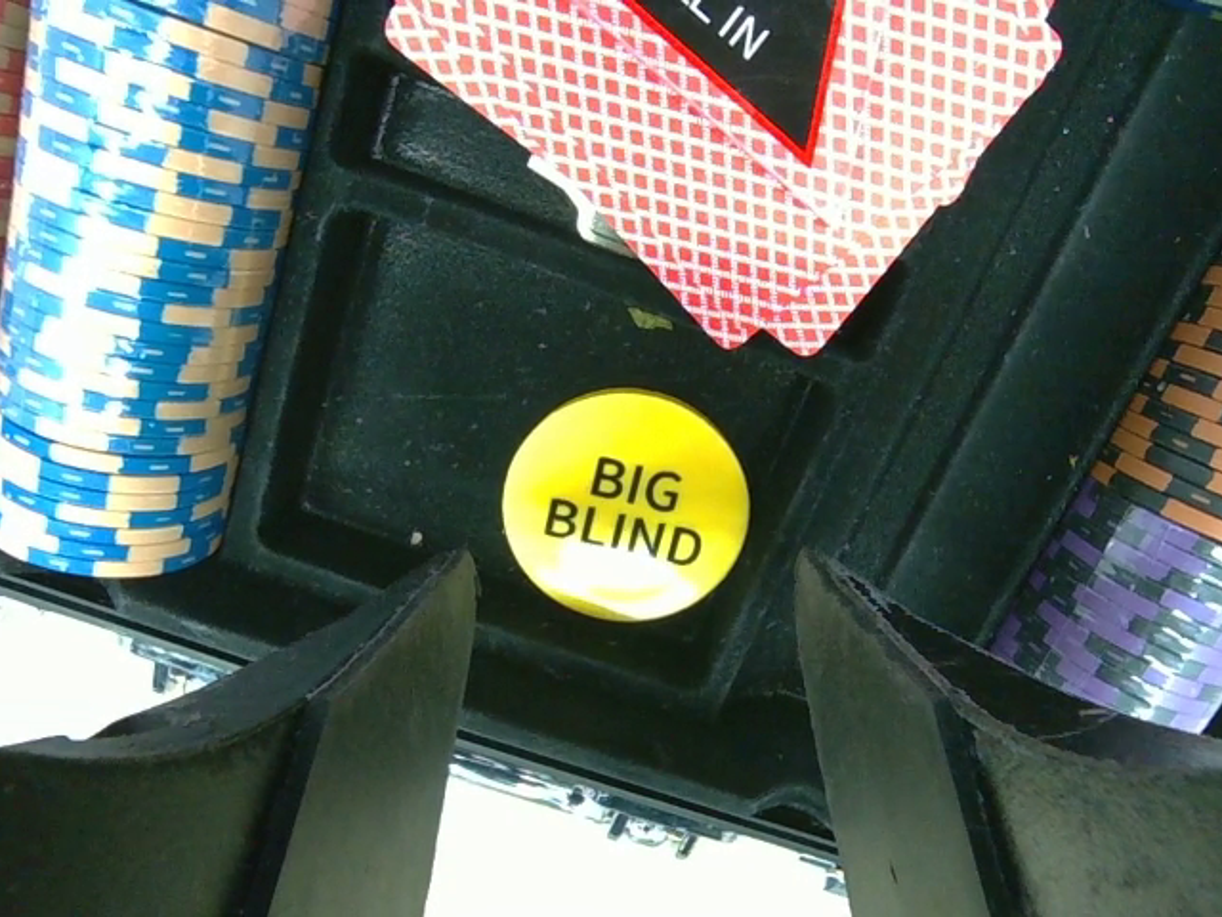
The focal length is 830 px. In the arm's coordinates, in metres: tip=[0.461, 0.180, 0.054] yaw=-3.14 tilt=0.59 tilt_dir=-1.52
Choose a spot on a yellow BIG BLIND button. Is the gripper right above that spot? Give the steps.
Yellow BIG BLIND button: pixel (625, 501)
Spot straight below the gripper: (633, 578)
Error right in the picture: about -0.001 m
Error up in the picture: about 0.015 m
Picture right, in the arm's axes = (cos(yaw), sin(yaw)) = (cos(-3.14), sin(-3.14)) = (-1.000, -0.002)
Picture up, in the arm's axes = (-sin(yaw), cos(yaw)) = (0.002, -1.000)
Move = error right * picture right + error up * picture up = -0.001 * (-1.000, -0.002) + 0.015 * (0.002, -1.000) = (0.001, -0.015) m
Goal = tip + move = (0.461, 0.180) + (0.001, -0.015) = (0.462, 0.165) m
Distance to move = sqrt(0.001^2 + (-0.015)^2) = 0.015 m
Lined up (within 0.02 m)? 0.015 < 0.02, so yes
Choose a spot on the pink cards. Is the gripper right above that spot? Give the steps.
Pink cards: pixel (734, 172)
Spot straight below the gripper: (633, 578)
Error right in the picture: about 0.017 m
Error up in the picture: about 0.075 m
Picture right, in the arm's axes = (cos(yaw), sin(yaw)) = (cos(-3.14), sin(-3.14)) = (-1.000, -0.002)
Picture up, in the arm's axes = (-sin(yaw), cos(yaw)) = (0.002, -1.000)
Move = error right * picture right + error up * picture up = 0.017 * (-1.000, -0.002) + 0.075 * (0.002, -1.000) = (-0.017, -0.075) m
Goal = tip + move = (0.461, 0.180) + (-0.017, -0.075) = (0.444, 0.105) m
Distance to move = sqrt((-0.017)^2 + (-0.075)^2) = 0.077 m
Lined up (within 0.02 m)? 0.077 >= 0.02, so no
